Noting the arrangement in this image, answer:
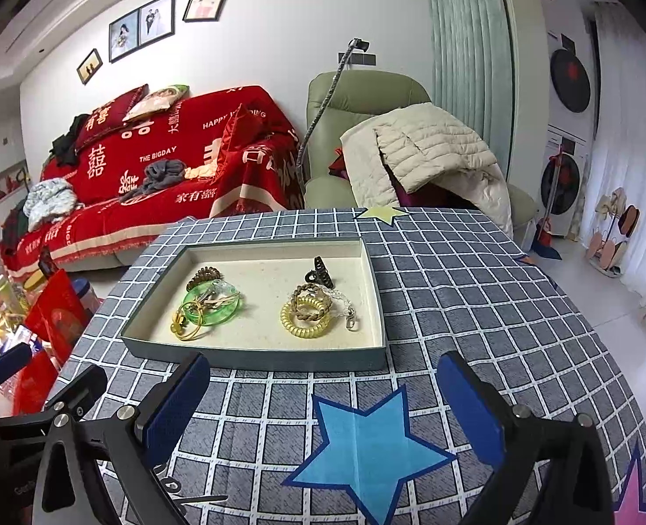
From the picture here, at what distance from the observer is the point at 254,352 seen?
0.230m

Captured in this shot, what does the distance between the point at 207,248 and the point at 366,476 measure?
389 mm

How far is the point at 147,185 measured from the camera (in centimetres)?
125.0

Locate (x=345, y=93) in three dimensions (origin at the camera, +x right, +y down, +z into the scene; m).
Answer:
(0.118, -0.897, 1.226)

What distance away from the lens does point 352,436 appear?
7.43 inches

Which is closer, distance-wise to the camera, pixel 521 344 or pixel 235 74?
pixel 521 344

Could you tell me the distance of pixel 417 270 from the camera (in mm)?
383

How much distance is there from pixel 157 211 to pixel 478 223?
127.7 centimetres

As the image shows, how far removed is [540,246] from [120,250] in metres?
2.589

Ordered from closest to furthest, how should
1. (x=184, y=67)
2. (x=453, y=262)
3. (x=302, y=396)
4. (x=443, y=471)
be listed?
(x=443, y=471)
(x=302, y=396)
(x=453, y=262)
(x=184, y=67)

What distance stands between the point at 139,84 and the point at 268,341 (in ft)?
7.779

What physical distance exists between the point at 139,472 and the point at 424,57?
222.8 centimetres

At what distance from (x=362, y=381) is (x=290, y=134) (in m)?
1.637

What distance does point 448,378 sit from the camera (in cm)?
9.1

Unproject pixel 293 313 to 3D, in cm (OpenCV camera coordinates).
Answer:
(-3.4, 5.9, 30.7)

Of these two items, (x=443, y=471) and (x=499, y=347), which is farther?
(x=499, y=347)

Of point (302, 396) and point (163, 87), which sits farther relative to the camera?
point (163, 87)

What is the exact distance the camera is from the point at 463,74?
1.116 m

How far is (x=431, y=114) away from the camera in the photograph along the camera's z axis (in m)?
0.806

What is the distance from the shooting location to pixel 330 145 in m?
1.229

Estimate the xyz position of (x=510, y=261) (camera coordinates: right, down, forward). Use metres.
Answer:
(0.334, -0.006, 0.398)

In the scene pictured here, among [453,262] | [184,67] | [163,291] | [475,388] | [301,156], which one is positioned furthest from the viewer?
[184,67]

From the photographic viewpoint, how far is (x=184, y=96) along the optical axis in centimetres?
153.0
